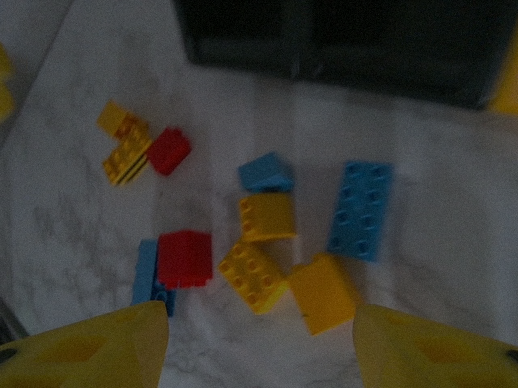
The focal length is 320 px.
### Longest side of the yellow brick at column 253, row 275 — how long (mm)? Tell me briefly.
Best guess, 50 mm.

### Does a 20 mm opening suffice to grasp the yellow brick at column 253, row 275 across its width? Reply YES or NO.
NO

